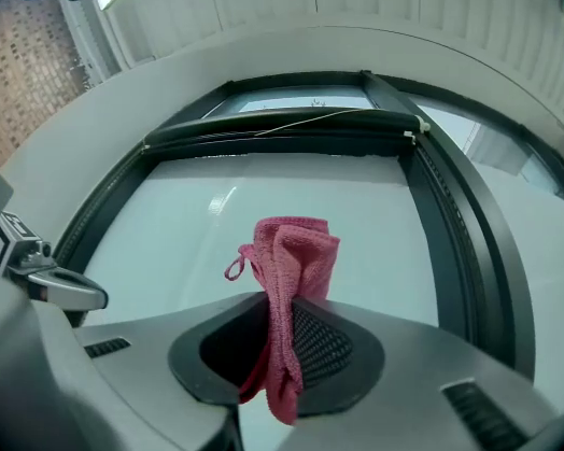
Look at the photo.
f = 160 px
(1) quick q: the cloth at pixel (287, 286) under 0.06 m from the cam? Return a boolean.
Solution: False
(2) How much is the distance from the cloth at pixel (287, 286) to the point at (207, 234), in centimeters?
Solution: 24.9 cm.
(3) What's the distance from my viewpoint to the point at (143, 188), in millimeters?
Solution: 434 mm.
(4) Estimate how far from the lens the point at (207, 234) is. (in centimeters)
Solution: 30.4 cm.
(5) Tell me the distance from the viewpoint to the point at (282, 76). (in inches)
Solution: 34.0 in.
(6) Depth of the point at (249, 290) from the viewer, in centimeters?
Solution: 23.7 cm.
